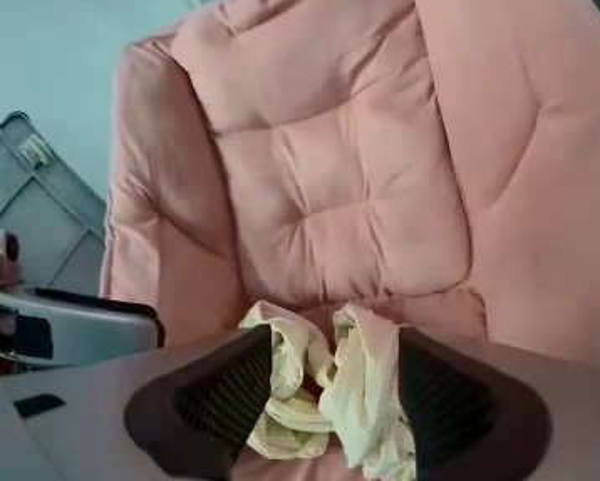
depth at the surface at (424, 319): 31.0 centimetres
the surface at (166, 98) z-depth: 34.4 centimetres
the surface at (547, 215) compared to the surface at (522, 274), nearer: the surface at (547, 215)
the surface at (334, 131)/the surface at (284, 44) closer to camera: the surface at (284, 44)
